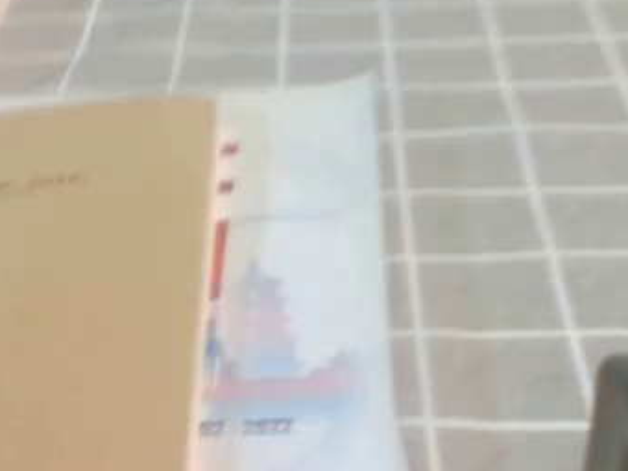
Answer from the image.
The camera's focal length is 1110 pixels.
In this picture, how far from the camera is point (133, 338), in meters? The camera is 0.319 meters from point (133, 338).
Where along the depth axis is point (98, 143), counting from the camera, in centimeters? It's 39.8 centimeters away.
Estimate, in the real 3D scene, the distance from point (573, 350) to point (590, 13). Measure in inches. That's roughly 9.0 inches.
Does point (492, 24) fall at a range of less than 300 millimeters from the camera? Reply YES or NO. NO
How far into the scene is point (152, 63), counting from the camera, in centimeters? About 49.9 centimeters.
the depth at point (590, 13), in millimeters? 529 millimeters, roughly.
